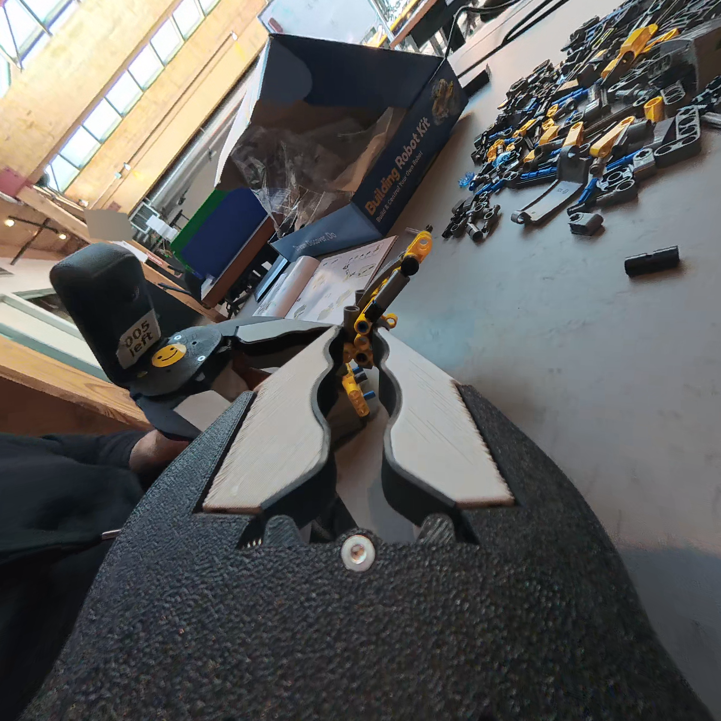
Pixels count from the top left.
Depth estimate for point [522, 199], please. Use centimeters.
22
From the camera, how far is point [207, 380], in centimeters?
22
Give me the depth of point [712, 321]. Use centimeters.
11
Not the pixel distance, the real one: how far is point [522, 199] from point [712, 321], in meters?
0.15
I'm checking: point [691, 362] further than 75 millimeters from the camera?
yes
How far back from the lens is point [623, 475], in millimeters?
101
